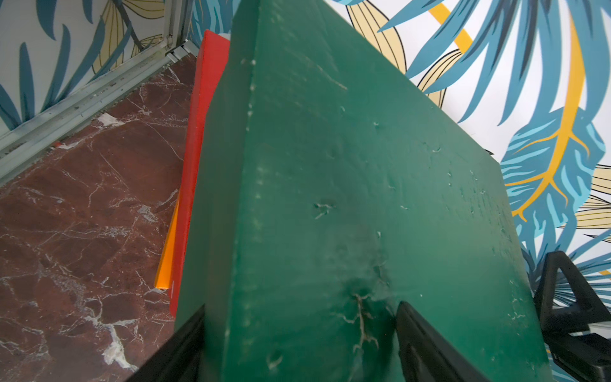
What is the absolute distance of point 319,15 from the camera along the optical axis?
107mm

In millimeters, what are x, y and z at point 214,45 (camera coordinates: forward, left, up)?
(219, 93, 139)

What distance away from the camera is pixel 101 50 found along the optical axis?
35.6cm

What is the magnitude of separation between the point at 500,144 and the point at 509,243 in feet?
0.783

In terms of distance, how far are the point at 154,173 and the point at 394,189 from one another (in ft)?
1.309

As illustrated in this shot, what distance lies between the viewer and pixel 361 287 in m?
0.086

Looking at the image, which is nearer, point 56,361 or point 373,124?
point 373,124

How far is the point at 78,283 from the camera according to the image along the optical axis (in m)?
0.291

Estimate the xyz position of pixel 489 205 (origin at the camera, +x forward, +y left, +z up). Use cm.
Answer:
(22.3, -19.3, -1.5)

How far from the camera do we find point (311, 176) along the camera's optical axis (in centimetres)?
8.3

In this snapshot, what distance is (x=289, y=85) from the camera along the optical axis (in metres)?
0.085

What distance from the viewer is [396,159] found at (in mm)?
128

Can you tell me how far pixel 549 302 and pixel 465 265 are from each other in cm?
16.7

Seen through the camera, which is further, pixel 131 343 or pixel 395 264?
pixel 131 343

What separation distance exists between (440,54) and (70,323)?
624 millimetres

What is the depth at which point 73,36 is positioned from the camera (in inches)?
11.83

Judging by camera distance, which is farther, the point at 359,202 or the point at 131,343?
the point at 131,343
